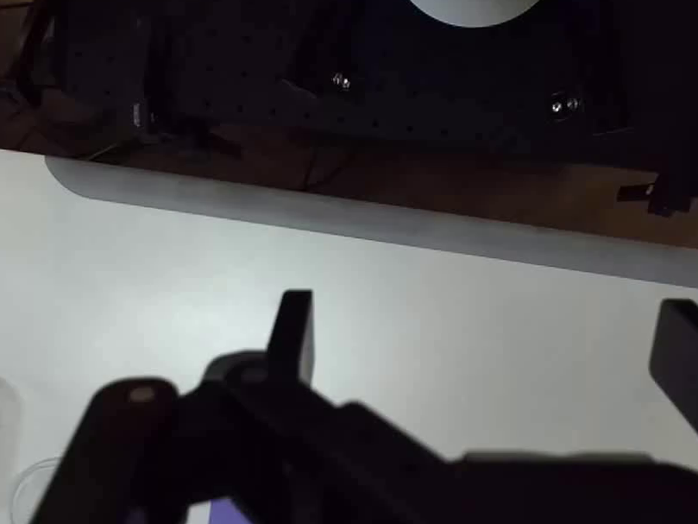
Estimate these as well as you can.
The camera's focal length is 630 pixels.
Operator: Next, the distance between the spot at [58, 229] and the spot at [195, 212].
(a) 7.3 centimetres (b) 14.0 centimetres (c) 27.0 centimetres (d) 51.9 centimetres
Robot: b
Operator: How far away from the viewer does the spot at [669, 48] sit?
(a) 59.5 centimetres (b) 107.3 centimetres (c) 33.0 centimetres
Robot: a
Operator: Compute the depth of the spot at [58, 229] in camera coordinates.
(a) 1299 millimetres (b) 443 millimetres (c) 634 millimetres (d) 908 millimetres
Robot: c
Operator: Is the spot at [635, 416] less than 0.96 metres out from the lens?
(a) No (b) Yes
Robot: b
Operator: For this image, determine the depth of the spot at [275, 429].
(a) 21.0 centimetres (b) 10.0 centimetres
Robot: b
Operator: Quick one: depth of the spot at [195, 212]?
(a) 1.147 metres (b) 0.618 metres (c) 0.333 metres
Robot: b
